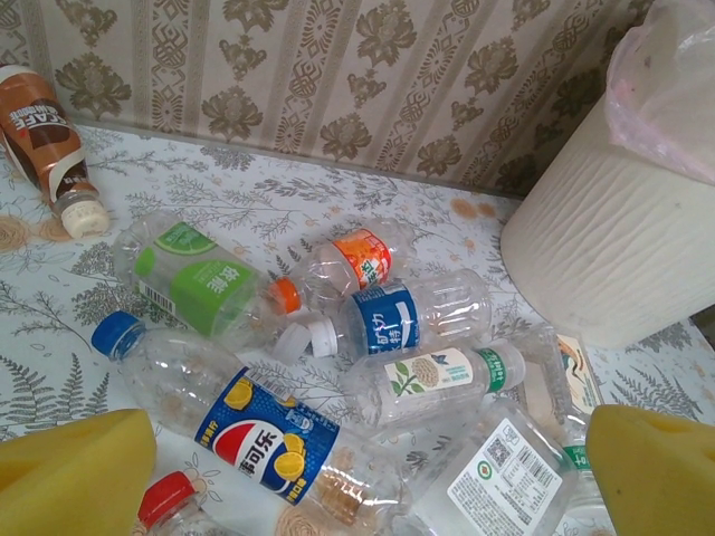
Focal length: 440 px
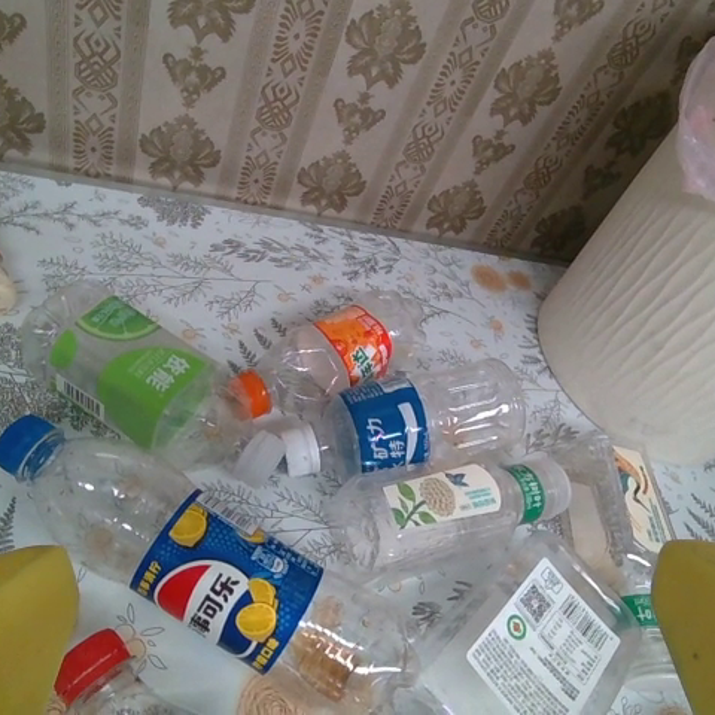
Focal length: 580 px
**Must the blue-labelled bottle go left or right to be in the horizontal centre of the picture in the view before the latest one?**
right

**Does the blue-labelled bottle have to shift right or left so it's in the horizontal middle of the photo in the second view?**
right

